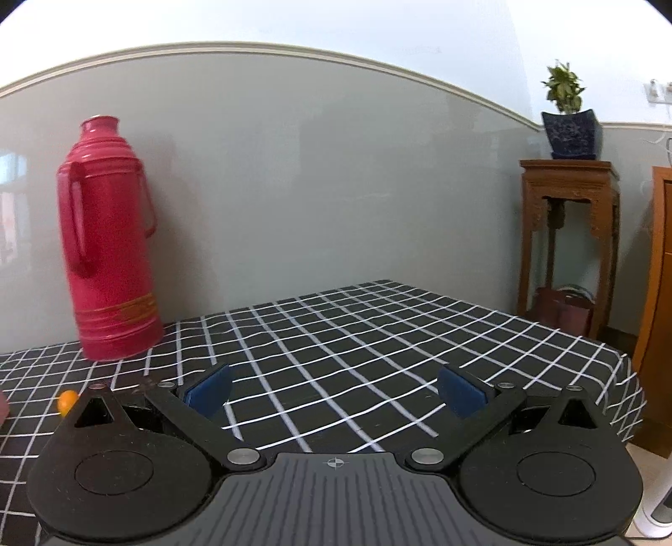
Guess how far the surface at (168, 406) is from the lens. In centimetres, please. 7.2 centimetres
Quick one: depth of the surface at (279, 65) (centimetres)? 53.8 centimetres
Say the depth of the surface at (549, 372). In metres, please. 0.284 metres
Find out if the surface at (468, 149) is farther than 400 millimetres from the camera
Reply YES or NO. YES
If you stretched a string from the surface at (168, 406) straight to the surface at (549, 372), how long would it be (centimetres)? 36.0 centimetres
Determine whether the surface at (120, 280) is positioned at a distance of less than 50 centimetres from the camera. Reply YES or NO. YES
